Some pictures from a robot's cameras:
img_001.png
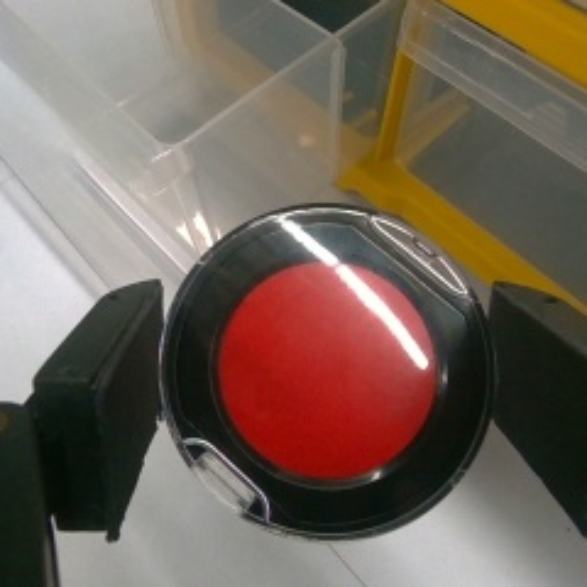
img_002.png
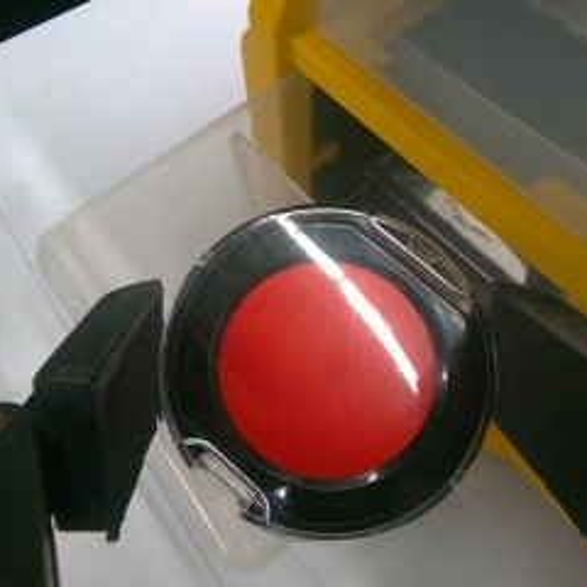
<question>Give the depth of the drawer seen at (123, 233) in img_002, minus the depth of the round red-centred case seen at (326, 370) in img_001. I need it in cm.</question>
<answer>10.7 centimeters</answer>
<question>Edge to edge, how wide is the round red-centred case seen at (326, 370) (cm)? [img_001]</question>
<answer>5.1 centimeters</answer>
